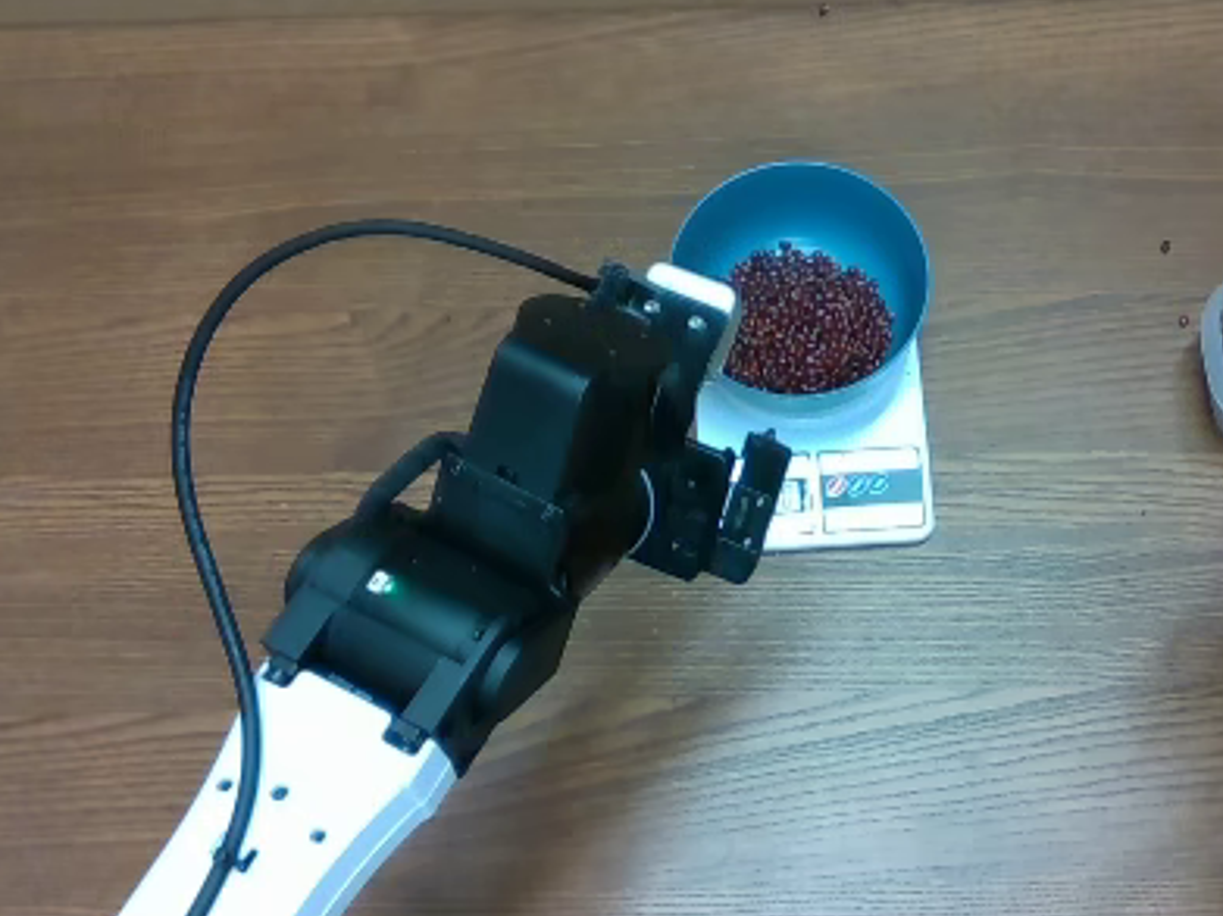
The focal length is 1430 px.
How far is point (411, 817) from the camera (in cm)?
47.1
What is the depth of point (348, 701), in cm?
45.2
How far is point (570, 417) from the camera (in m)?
0.484
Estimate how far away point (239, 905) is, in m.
0.424
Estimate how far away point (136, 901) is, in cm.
42.5
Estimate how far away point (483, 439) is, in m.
0.499
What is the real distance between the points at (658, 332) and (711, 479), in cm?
10.0
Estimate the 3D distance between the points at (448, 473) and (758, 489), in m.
0.170
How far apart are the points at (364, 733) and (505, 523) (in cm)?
9.4
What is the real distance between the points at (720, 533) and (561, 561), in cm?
13.1
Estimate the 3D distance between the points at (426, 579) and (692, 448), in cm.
17.1
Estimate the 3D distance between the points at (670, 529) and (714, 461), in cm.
4.0
